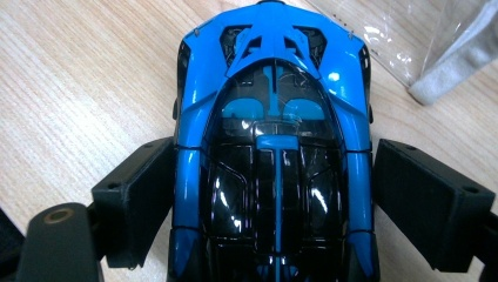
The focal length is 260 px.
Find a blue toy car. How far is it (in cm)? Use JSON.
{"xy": [271, 203], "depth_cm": 6.5}
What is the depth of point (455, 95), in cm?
11.1
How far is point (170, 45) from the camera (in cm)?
11.6
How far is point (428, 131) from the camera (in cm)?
10.7
